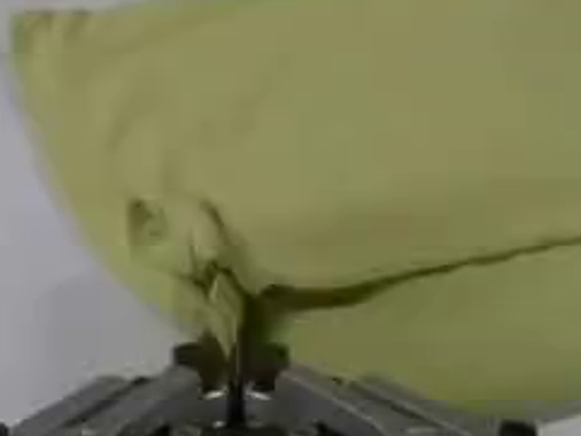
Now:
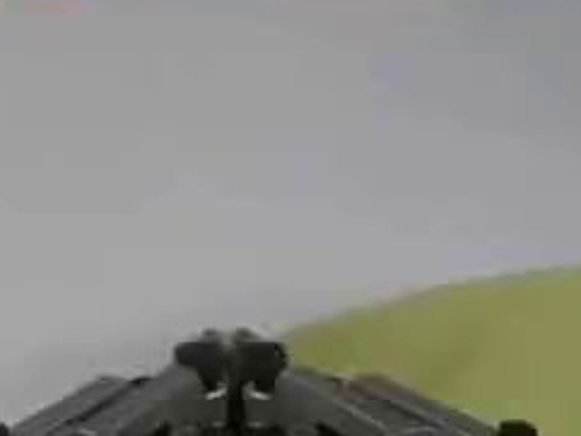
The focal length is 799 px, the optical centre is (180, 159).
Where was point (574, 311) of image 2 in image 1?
[279, 55]
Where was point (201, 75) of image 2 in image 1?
out of view
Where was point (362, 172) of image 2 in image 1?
out of view
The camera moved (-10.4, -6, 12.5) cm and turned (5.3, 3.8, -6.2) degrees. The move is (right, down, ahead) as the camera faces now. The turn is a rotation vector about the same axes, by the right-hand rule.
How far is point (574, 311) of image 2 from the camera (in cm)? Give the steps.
Same point in image 1: (279, 55)
Lens distortion: small
Without the rotation = (279, 55) rotated by (-5.3, -3.8, 6.2) degrees = (232, 138)
Shift in x = 232 − 574 = -342 px
Pixels from centre = 232 − 180 = 52 px
Depth = (focal length × move right − pixels from centre × move ahead) ÷ shift = (799 × (-10.4) − 52 × 12.5) ÷ (-342) = (-8309.6 − 650) ÷ (-342) = -8959.6 ÷ (-342) = 26.2 cm
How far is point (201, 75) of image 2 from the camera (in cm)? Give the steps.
Same point in image 1: out of view, so can't triangulate
Depth by eye ≈ 38.2 cm
